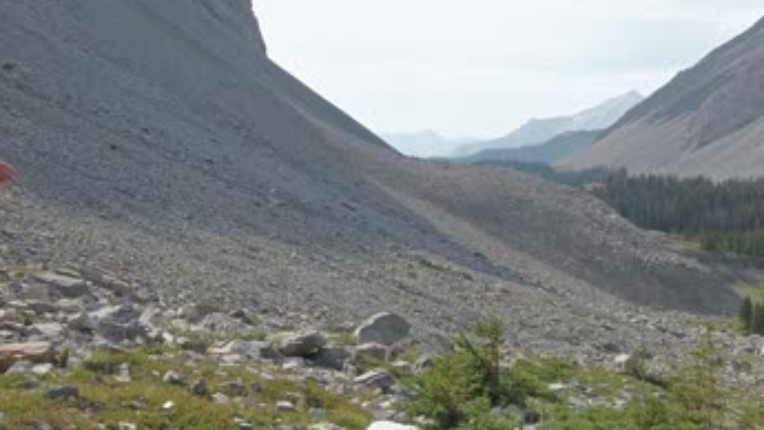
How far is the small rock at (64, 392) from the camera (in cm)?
910.2
